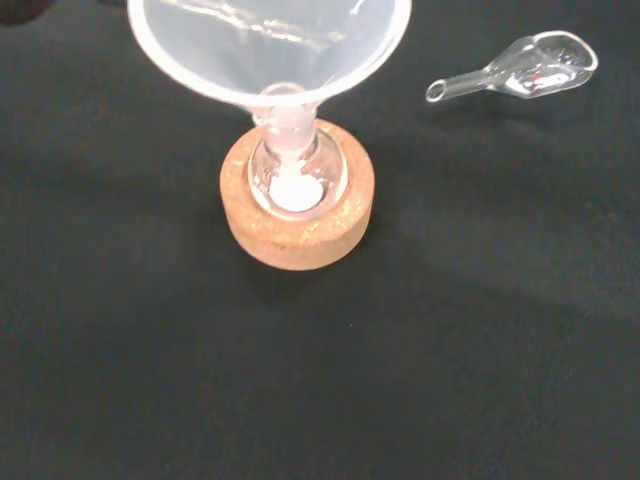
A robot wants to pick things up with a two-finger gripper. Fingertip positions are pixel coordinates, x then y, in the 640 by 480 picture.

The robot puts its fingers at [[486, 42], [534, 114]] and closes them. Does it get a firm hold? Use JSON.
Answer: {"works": true}

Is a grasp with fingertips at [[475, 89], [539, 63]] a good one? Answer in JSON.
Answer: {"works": false, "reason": "too_narrow"}

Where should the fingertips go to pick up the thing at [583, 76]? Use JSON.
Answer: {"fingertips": [[494, 48], [522, 105]]}

